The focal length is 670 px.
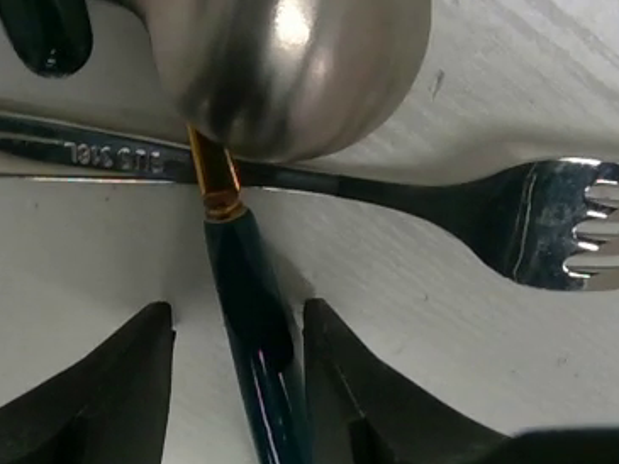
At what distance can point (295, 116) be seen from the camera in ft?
0.376

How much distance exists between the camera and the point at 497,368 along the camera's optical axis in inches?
6.24

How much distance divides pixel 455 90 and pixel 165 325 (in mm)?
72

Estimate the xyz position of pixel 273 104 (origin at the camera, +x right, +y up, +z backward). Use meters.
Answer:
(-0.006, 0.022, -0.113)

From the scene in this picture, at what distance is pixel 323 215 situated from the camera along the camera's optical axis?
14.1cm

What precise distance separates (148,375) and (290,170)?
50mm

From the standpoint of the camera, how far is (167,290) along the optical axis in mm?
147

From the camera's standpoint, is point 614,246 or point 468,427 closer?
point 468,427

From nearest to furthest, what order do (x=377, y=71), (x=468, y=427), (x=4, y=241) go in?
(x=468, y=427), (x=377, y=71), (x=4, y=241)

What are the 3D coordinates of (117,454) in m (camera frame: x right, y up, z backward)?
(-0.026, -0.030, -0.088)

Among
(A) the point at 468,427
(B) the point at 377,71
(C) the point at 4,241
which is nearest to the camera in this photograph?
(A) the point at 468,427

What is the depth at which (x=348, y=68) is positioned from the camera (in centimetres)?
11.4

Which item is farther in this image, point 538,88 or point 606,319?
point 606,319

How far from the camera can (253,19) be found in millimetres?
109

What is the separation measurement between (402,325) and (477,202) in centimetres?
3.7

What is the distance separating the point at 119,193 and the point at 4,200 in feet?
0.082

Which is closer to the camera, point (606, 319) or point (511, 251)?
point (511, 251)

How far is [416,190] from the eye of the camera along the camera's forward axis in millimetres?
134

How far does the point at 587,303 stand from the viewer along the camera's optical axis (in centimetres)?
15.1

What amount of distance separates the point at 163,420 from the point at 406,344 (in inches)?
2.35

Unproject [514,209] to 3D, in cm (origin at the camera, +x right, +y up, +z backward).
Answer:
(3.8, 0.4, -12.9)

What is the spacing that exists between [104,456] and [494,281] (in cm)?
9.6

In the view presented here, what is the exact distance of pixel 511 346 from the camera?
0.156 m
